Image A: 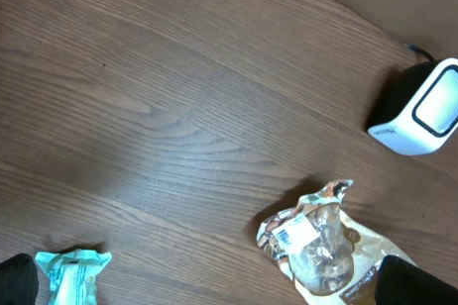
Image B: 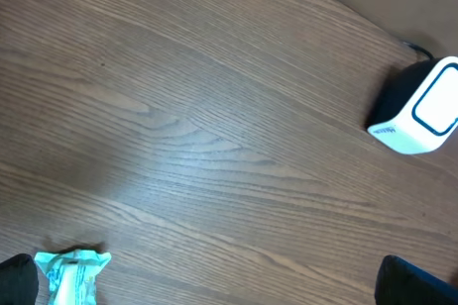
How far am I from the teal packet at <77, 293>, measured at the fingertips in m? 0.294 m.
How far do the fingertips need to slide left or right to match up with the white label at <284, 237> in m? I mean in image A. 0.110 m to the right.
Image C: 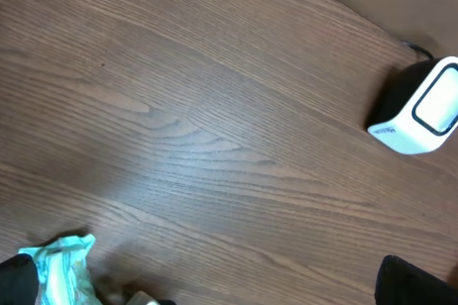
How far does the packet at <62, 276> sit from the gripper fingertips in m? 0.297 m.
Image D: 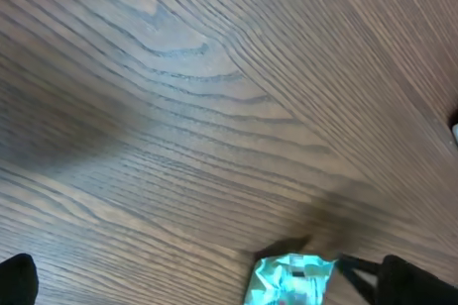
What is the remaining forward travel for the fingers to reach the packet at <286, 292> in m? 0.125 m.
